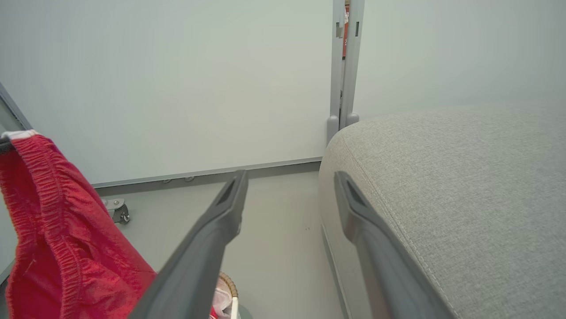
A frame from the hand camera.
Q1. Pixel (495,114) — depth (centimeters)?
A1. Pixel (495,114) sits about 37.6 centimeters away.

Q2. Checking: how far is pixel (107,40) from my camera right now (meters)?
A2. 0.545 meters from the camera.

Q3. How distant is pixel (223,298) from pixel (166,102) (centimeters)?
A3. 55.2 centimeters or so.

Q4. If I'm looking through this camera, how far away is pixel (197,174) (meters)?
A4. It's about 0.804 meters away.

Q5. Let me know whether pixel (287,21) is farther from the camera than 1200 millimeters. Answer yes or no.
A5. No

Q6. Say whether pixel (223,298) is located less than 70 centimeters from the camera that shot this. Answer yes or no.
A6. Yes

